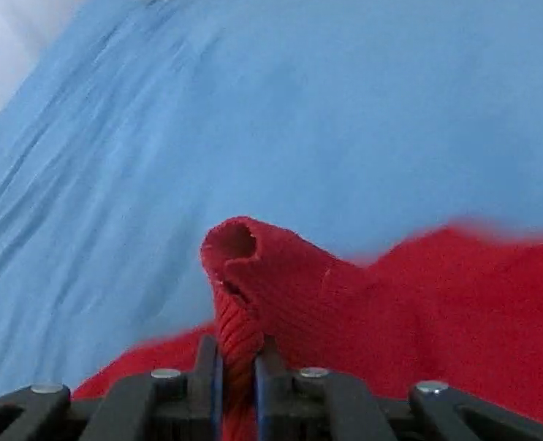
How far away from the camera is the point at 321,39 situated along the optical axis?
549 millimetres

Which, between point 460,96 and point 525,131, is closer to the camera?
point 525,131

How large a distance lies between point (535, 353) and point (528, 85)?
21.8cm

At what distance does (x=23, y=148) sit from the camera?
730 millimetres

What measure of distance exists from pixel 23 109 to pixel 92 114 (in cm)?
25.3

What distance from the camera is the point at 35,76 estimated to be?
968 mm

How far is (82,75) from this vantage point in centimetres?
83.4

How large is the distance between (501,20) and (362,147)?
0.177m

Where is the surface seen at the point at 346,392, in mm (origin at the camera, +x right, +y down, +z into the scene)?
(13, 30, 90)

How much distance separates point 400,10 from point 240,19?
26.1 centimetres

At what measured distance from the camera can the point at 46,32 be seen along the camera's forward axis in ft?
4.413

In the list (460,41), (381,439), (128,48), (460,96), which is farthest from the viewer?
(128,48)

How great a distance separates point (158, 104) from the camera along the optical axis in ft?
2.048

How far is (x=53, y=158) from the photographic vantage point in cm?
65.9

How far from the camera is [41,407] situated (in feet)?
0.254

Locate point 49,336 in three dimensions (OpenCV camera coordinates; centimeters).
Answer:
(-18.4, 9.8, 42.0)

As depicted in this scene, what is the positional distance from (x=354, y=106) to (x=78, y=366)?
29.9 centimetres

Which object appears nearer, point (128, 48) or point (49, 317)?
point (49, 317)

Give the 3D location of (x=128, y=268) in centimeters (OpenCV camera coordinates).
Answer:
(-11.7, 3.9, 43.5)

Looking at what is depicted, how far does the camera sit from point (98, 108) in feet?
2.285

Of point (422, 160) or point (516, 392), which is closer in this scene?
point (516, 392)

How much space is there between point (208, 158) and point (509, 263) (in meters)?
0.300

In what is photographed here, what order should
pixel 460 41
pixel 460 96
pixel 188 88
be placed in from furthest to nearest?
pixel 188 88 > pixel 460 41 > pixel 460 96
